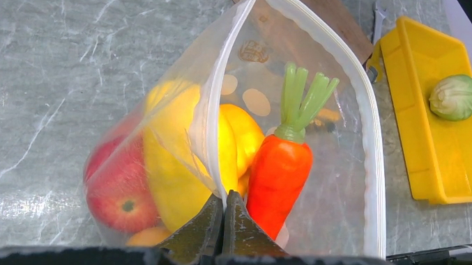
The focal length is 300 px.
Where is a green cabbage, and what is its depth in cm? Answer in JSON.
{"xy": [456, 100], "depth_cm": 61.3}
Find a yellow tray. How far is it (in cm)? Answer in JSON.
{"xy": [450, 156], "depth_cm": 66.3}
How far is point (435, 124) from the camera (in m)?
0.66
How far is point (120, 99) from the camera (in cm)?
34.7
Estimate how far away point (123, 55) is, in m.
0.36
